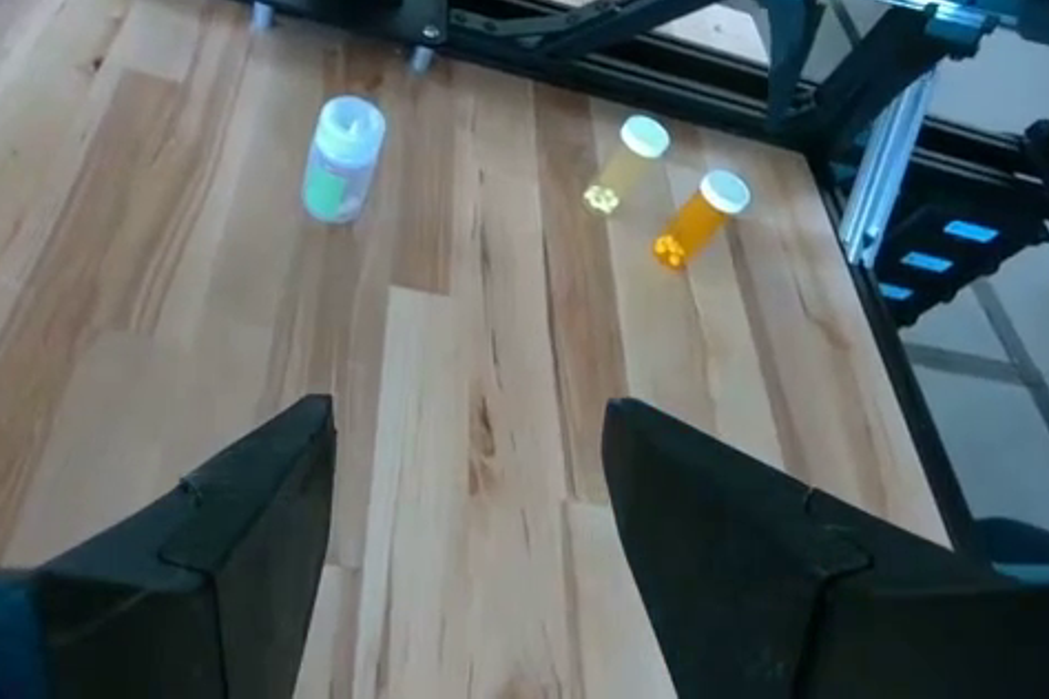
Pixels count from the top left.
Can you tell how far the small white-capped bottle at pixel column 348, row 142 is from the camera (metres)? Format: JSON
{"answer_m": 0.338}
Can you tell how far the yellow bottle at pixel column 642, row 147 is from the camera (metres)? Format: JSON
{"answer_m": 0.392}
distance the yellow bottle at pixel column 642, row 147 and the small white-capped bottle at pixel column 348, row 142
I need it in metres. Format: JSON
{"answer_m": 0.165}
What gripper opening do I need for the small white-capped bottle at pixel column 348, row 142 (metres)? Format: JSON
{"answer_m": 0.031}
Along whichever side is longest, how long is the small white-capped bottle at pixel column 348, row 142 (metres)? Format: JSON
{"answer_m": 0.066}
